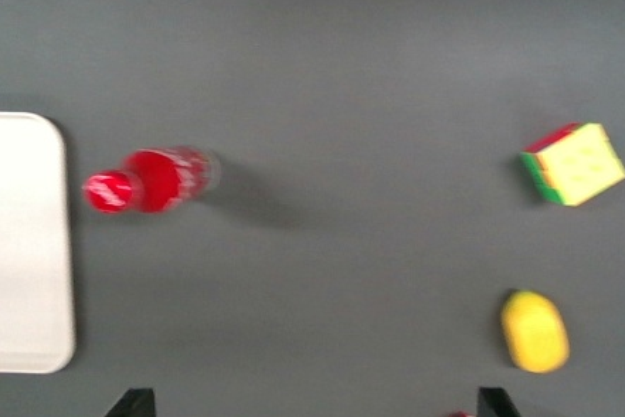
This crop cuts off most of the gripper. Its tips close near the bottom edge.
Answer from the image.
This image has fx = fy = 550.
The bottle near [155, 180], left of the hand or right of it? left
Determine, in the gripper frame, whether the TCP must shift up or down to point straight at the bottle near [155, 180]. up
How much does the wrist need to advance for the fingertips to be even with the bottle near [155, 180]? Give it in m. 0.230 metres
